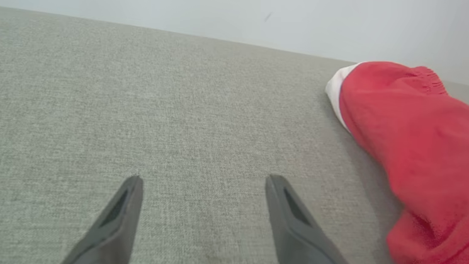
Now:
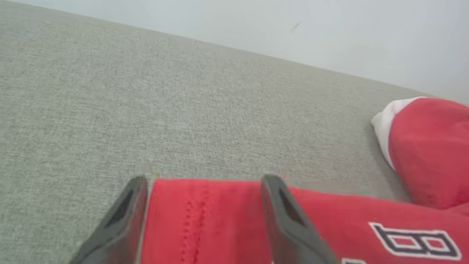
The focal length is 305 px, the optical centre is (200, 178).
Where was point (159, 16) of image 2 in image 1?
[139, 14]
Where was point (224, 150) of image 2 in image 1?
[185, 112]
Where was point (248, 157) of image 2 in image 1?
[207, 117]
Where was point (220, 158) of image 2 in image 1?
[181, 118]
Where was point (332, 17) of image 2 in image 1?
[301, 5]
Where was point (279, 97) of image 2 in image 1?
[241, 73]
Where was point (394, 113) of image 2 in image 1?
[342, 77]
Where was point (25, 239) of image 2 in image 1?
[18, 176]
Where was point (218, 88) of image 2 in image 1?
[185, 67]
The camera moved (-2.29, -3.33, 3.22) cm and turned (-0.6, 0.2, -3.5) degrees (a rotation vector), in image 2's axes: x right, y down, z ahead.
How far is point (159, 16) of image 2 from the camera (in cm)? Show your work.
Match in image 1: (139, 14)
Lens distortion: small
Without the rotation = (139, 14) rotated by (0.6, -0.2, 3.5) degrees = (148, 6)
Parallax in x = 148 − 159 = -11 px
Pixels from centre = 148 − 200 = -52 px
Depth = (focal length × move right − pixels from centre × move ahead) ÷ parallax = (305 × (-2.29) − (-52) × 3.22) ÷ (-11) = (-698.45 − (-167.44)) ÷ (-11) = -531.01 ÷ (-11) = 48.3 cm
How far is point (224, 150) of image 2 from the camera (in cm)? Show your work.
Match in image 1: (185, 112)
Lens distortion: small
Without the rotation = (185, 112) rotated by (0.6, -0.2, 3.5) degrees = (188, 108)
Parallax in y = 108 − 150 = -42 px
Pixels from centre = 108 − 178 = -70 px
Depth = (focal length × move down − pixels from centre × move ahead) ÷ parallax = (305 × (-3.33) − (-70) × 3.22) ÷ (-42) = (-1015.65 − (-225.4)) ÷ (-42) = -790.25 ÷ (-42) = 18.8 cm
